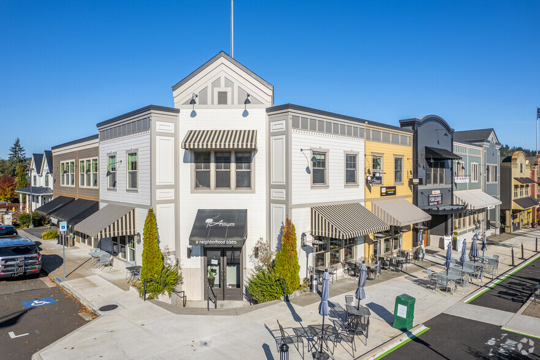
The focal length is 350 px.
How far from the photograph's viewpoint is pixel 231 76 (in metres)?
17.4

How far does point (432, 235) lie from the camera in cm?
2859

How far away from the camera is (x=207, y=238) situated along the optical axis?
1547cm

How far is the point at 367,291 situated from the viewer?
55.2 feet

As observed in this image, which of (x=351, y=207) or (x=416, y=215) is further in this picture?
(x=416, y=215)

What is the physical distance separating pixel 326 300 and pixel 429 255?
17.6m

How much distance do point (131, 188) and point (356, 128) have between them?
13131 millimetres

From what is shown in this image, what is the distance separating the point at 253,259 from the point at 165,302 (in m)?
4.37

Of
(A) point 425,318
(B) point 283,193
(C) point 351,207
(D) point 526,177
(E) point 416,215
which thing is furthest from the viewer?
(D) point 526,177

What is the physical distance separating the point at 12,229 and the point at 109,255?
520 inches

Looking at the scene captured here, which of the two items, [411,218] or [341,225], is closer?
[341,225]

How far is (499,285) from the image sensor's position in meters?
18.2

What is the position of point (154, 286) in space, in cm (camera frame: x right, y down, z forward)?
(-512, 474, 1546)

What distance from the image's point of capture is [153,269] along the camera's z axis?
15688 millimetres

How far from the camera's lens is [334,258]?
19.4m

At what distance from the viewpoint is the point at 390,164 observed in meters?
23.4

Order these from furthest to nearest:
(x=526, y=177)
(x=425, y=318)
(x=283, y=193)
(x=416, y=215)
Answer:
1. (x=526, y=177)
2. (x=416, y=215)
3. (x=283, y=193)
4. (x=425, y=318)

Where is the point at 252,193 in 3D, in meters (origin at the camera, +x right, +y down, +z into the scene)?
(-0.85, 0.64, 16.97)

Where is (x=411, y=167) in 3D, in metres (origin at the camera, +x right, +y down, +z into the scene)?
(10.27, -0.91, 25.34)

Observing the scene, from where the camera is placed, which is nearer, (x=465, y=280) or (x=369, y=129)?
(x=465, y=280)

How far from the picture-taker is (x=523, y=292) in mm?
16891

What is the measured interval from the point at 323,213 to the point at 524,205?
1335 inches

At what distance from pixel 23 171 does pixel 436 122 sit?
232 feet
